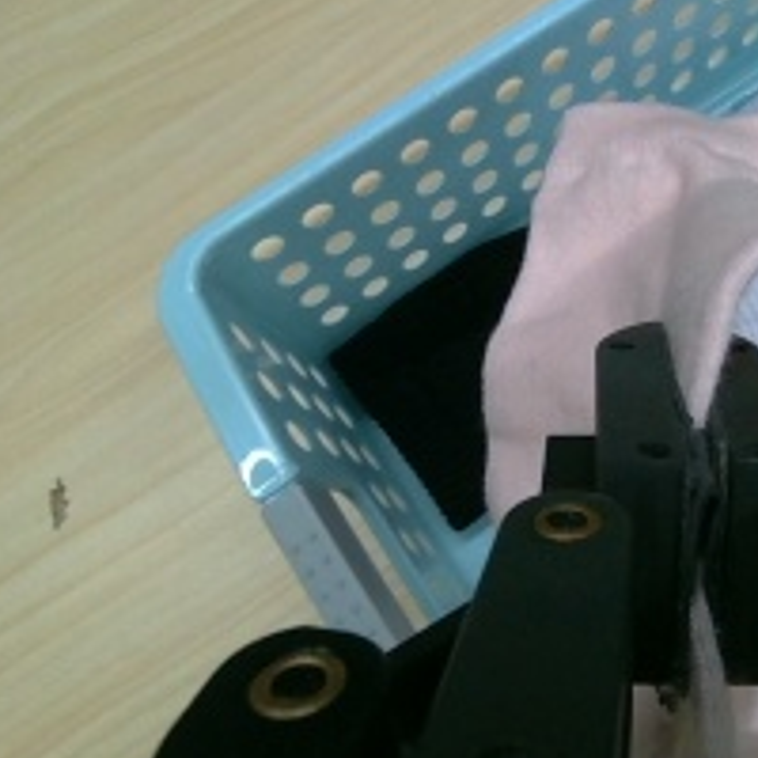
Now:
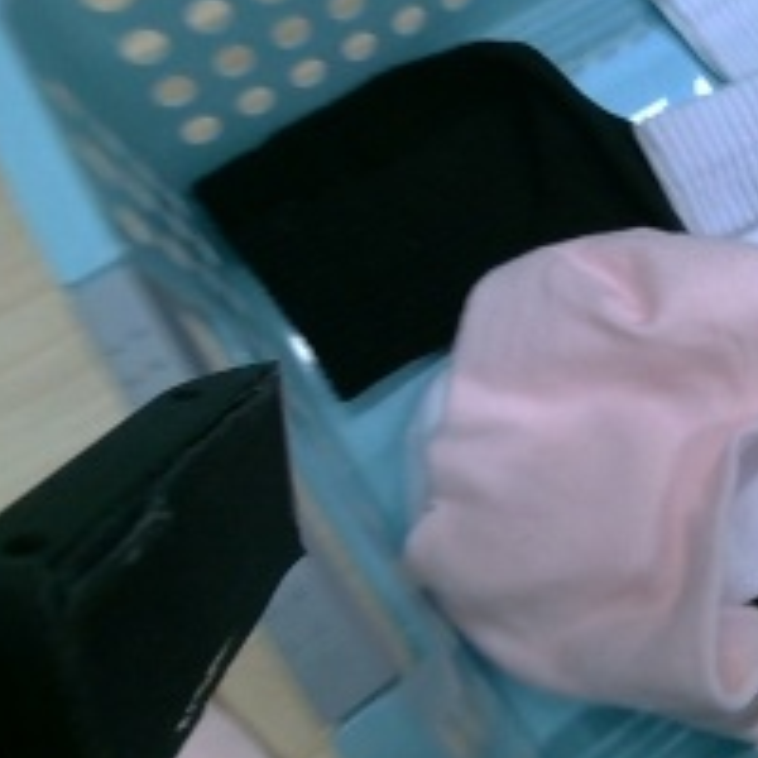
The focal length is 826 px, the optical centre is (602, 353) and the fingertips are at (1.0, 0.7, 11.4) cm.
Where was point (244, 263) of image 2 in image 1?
[371, 417]
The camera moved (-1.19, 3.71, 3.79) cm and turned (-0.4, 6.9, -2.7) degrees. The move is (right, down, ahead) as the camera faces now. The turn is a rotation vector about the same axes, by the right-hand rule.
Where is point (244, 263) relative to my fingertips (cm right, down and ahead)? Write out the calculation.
In image 1: (371, 417)
Lens distortion: small
Corrected for the turn = (371, 417) rotated by (0.4, -6.9, 2.7) degrees = (257, 400)
Shift in y = 400 - 263 = 137 px
Pixels from centre = 400 - 353 = 47 px
Depth = (focal length * move down - pixels from centre * move ahead) / shift = (826 * 3.71 - 47 * 3.79) / 137 = (3064.46 - 178.13) / 137 = 2886.33 / 137 = 21.1 cm
Right of the camera = (x - centre x) * depth / focal length = (244 - 602) * 21.1 / 826 = -9.1 cm
Down from the camera = (y - centre y) * depth / focal length = (263 - 353) * 21.1 / 826 = -2.3 cm
From the fingertips = (right, down, depth) - fingertips = (-9.1, -2.3, 21.1) - (1.0, 0.7, 11.4) = (-10.1, -3.0, 9.7) cm
Would the fingertips close on that exact spot? no
